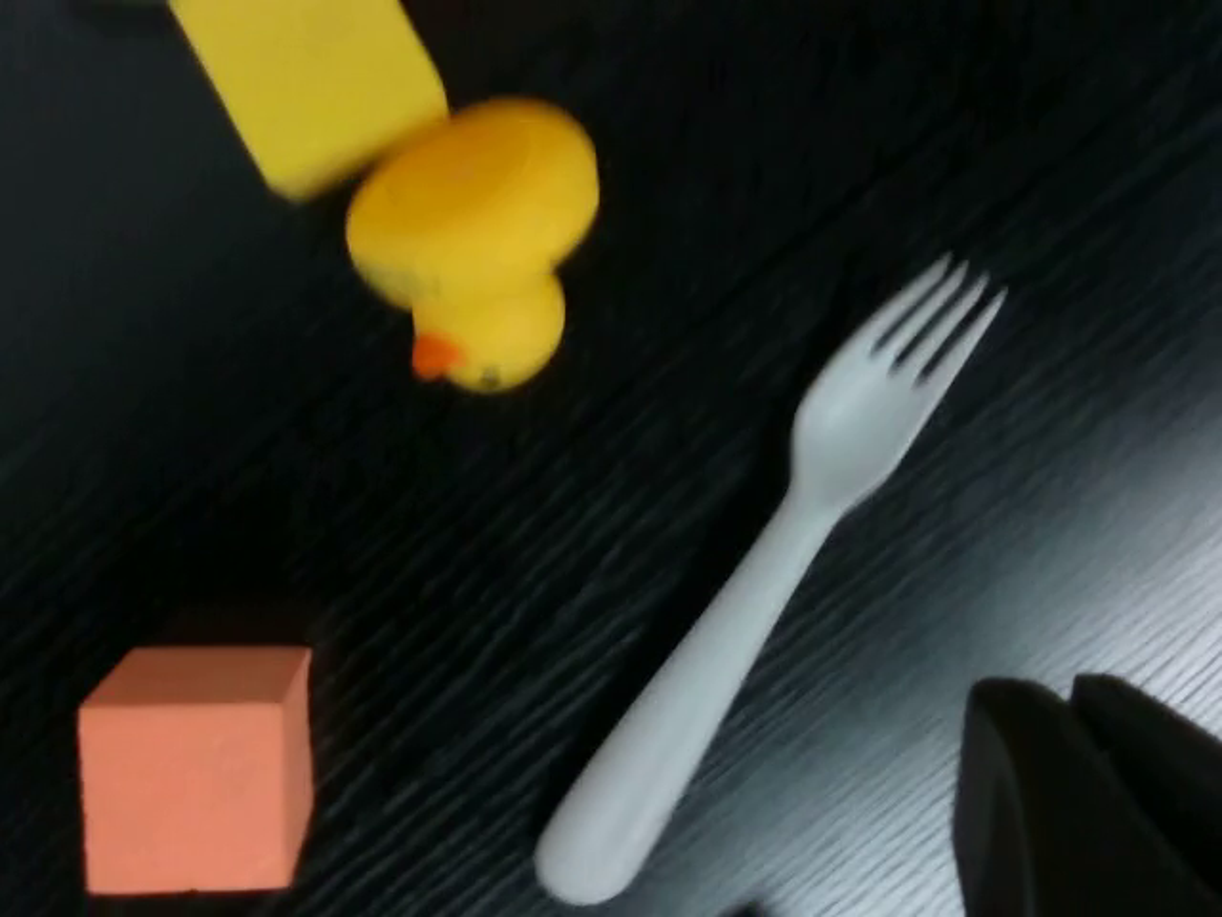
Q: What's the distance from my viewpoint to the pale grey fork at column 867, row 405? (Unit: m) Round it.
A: The depth is 0.25 m.
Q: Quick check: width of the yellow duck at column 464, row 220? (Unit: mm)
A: Approximately 39 mm.
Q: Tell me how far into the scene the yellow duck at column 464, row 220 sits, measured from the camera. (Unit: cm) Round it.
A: Estimated at 20 cm.
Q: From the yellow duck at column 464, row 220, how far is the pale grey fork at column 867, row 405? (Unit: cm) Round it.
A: That's roughly 10 cm.
